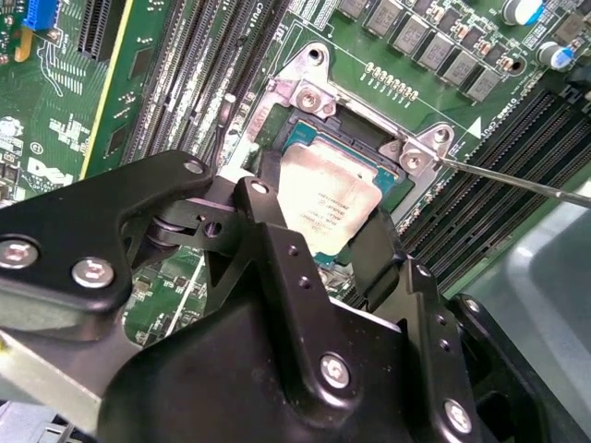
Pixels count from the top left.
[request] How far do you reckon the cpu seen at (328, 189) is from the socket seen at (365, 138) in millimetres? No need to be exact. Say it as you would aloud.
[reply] Twenty-four millimetres.
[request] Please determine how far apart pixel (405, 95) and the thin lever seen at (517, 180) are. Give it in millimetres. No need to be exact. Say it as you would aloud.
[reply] Fifty millimetres.
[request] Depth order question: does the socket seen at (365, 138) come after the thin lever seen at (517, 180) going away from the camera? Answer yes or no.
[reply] Yes.
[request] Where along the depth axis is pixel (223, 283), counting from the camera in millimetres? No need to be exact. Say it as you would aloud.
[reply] One hundred four millimetres.
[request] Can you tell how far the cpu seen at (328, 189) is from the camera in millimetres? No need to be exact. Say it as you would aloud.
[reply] One hundred forty-six millimetres.
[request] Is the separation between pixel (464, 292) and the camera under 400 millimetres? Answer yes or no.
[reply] Yes.
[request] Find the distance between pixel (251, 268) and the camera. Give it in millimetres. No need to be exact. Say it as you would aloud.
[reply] Ninety-one millimetres.
